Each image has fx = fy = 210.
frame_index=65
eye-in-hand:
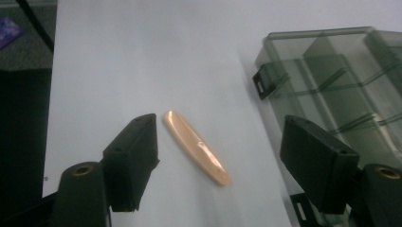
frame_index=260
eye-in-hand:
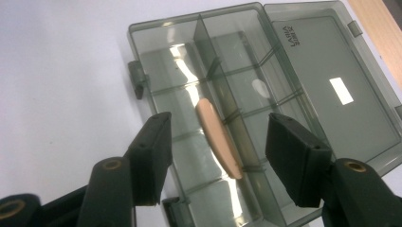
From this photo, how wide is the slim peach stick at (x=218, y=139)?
Around 2.0 centimetres across.
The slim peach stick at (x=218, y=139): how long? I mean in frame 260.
I make the slim peach stick at (x=218, y=139) about 8.0 centimetres.
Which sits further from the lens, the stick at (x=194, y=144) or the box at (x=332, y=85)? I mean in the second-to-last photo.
The box is further away.
